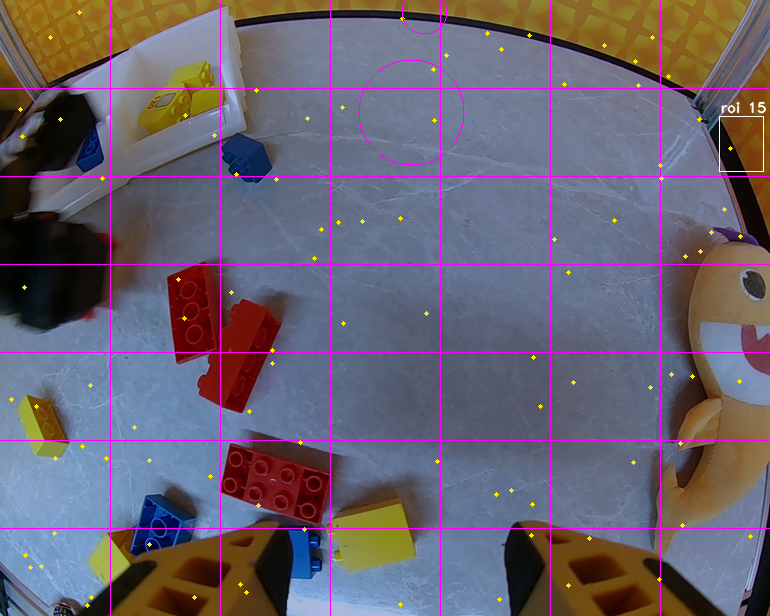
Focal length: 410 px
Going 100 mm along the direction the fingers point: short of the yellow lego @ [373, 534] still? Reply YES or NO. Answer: NO
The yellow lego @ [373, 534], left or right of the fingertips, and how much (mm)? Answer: left by 10 mm
